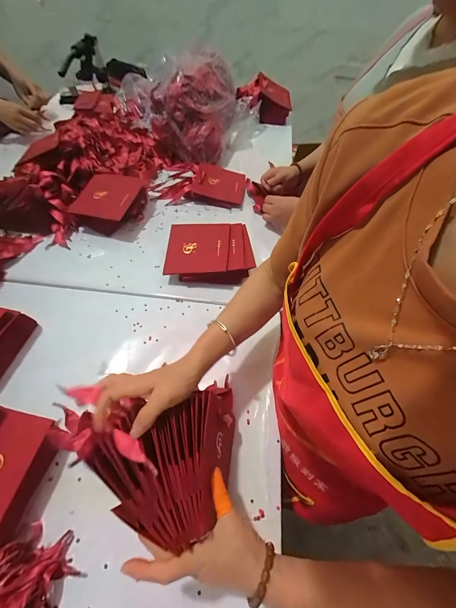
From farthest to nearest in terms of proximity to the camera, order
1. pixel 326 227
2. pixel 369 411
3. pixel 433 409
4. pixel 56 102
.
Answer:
pixel 56 102 → pixel 326 227 → pixel 369 411 → pixel 433 409

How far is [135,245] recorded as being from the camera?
646 mm

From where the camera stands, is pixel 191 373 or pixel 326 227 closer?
pixel 326 227

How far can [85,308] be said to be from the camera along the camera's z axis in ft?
1.84

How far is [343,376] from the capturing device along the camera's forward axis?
19.9cm

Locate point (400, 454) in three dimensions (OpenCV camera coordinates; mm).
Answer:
(112, 98, 168)

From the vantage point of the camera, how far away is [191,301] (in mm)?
561

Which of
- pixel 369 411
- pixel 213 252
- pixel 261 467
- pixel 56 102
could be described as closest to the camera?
pixel 369 411

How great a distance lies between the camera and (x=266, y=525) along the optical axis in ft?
1.20

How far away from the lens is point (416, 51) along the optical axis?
46.6 cm

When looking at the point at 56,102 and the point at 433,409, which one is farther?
the point at 56,102

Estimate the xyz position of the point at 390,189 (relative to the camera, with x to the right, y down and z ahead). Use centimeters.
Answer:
(11.0, -7.8, 17.6)

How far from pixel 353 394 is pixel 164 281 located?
472 millimetres

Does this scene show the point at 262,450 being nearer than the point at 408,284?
No

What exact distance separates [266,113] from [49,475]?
3.985 feet

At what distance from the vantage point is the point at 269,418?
442 mm

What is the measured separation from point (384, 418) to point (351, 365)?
3.9cm

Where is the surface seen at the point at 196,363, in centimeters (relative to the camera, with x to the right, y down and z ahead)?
(-3.9, 7.5, 32.4)

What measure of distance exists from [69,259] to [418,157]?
66.7 centimetres

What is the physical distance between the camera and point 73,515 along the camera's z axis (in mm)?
370

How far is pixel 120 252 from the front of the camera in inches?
24.67

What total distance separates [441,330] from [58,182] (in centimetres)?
79.4

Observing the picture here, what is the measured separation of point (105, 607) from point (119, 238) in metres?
0.65
